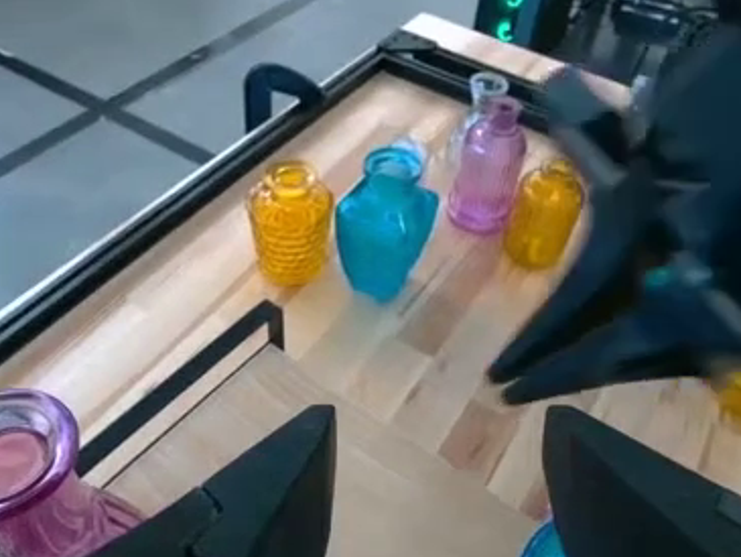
Horizontally, the small teal vase @ (x=388, y=210) is offset from the gripper to the left.
Horizontally, the amber vase @ (x=289, y=204) is offset from the gripper to the left.
The forward offset of the small teal vase @ (x=388, y=210) from the gripper's fingertips along the gripper's pointing direction is 41.5 cm.
Projected onto the approach axis, the distance from the fingertips to the amber vase @ (x=289, y=204) comes to 43.1 cm.
